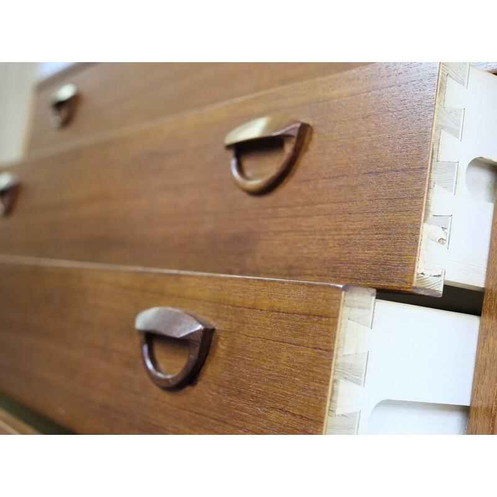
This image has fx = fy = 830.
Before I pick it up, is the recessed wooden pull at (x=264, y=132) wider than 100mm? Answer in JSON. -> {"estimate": false}
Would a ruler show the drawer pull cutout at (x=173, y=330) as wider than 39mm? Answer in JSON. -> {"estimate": true}
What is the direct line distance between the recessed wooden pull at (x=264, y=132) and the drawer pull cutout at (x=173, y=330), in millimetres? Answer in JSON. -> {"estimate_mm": 139}
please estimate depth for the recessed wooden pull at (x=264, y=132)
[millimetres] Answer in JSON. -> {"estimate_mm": 534}
